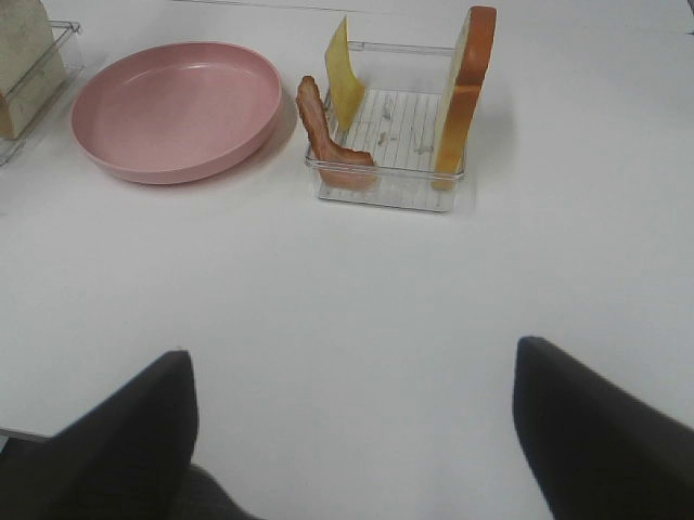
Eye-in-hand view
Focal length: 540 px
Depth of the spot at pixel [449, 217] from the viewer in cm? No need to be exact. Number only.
47
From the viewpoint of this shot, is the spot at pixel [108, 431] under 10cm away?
yep
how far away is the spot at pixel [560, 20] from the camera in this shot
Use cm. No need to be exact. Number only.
66
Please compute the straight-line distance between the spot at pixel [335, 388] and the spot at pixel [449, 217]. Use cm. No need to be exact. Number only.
18
